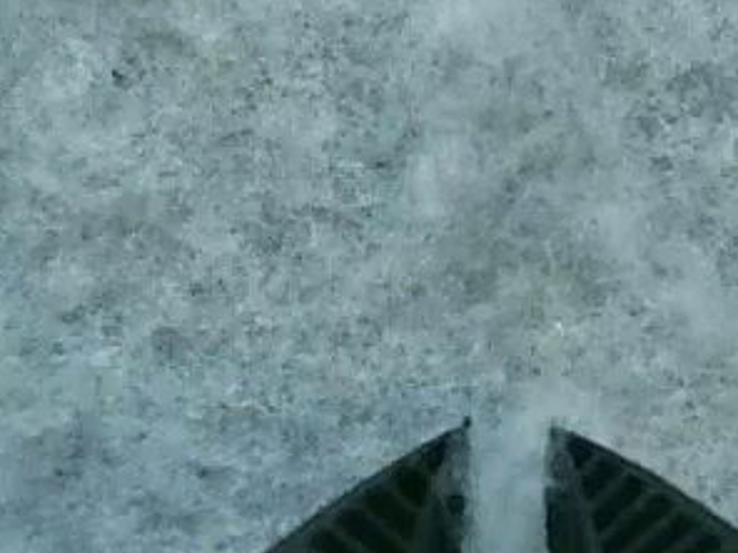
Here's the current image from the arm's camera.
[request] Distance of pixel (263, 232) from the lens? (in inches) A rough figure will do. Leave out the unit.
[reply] 6
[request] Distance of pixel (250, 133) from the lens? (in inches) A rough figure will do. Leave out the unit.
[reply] 6
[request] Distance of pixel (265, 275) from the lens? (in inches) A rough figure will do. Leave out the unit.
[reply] 6
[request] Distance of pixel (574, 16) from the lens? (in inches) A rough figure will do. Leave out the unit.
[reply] 5
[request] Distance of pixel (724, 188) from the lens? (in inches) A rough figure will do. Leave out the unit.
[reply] 5
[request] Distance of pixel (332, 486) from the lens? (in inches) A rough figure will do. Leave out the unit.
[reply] 6
